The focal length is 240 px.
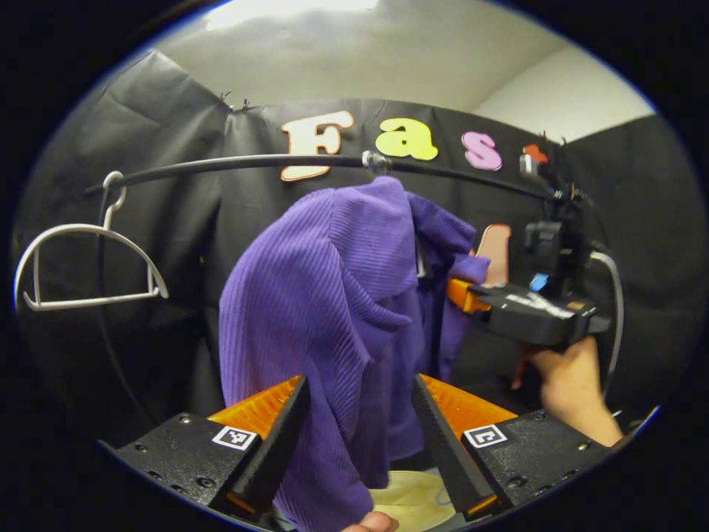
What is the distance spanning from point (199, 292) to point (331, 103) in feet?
2.975

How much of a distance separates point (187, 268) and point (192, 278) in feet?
0.124

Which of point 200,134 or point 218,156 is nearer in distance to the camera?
point 200,134

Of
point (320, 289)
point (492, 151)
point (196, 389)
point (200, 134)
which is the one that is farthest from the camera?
point (492, 151)

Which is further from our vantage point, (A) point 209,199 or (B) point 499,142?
(B) point 499,142

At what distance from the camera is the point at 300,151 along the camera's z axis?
0.683 meters

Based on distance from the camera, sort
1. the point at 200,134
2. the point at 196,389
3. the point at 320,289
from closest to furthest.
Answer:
the point at 320,289
the point at 196,389
the point at 200,134

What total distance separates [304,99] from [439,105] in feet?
5.596

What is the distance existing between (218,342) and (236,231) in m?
0.371

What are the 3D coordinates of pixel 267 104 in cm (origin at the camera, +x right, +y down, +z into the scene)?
(-37.1, -77.5, 72.4)

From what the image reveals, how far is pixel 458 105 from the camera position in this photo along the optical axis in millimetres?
1656

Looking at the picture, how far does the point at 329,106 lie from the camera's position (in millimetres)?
727

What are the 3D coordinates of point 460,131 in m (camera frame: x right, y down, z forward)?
(0.419, -0.614, 0.733)

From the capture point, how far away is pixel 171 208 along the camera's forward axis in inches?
17.81

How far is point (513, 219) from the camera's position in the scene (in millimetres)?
673

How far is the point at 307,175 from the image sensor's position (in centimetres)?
67.7

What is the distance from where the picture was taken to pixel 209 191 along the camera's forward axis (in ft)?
1.948

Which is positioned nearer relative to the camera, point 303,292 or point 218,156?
point 303,292

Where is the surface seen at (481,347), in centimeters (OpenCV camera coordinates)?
(40.6, 29.6, 63.8)

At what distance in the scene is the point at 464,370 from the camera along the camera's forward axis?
63.5 centimetres

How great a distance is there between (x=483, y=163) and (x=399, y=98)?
1.507m

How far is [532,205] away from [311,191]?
780 millimetres

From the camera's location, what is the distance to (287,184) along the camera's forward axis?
67.3 centimetres
